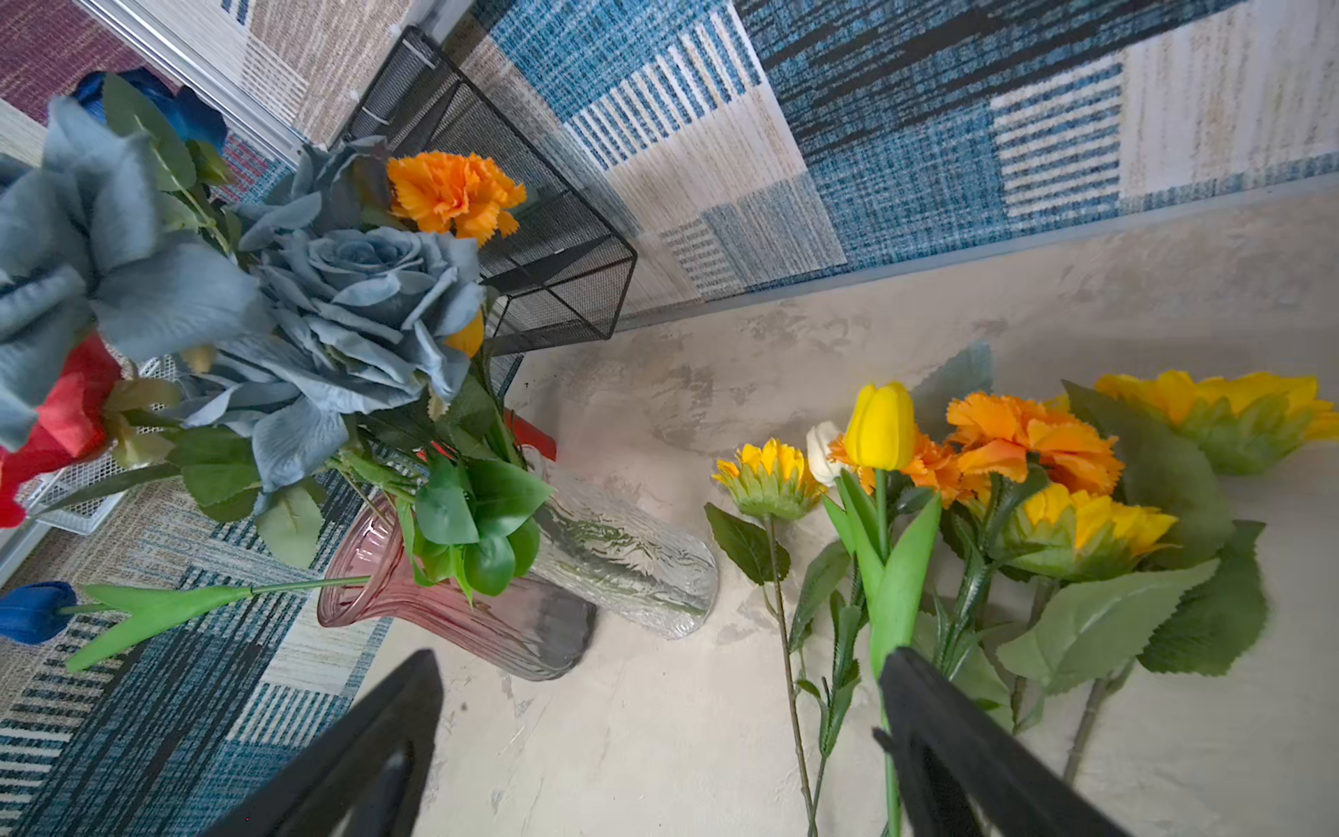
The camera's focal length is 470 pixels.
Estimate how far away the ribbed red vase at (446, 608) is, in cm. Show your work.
True size ≈ 22.4 cm
Edges: (336, 553), (567, 670)
Size in pixels = sqrt((567 - 336)^2 + (670 - 553)^2) = 259 px
Depth = focal length * true size / size in pixels = 470 * 22.4 / 259 = 40.6 cm
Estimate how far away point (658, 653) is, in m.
0.41
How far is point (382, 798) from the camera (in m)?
0.08
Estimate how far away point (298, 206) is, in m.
0.20
